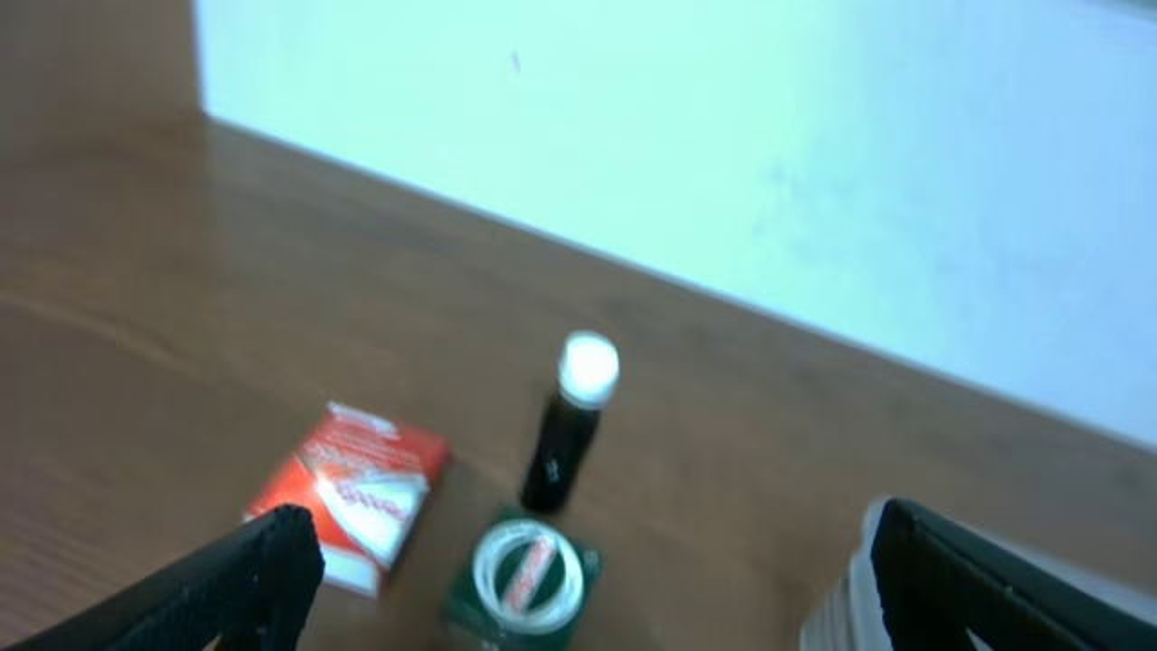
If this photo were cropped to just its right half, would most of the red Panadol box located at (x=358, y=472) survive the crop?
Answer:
no
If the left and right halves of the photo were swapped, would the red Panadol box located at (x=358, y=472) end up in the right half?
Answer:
yes
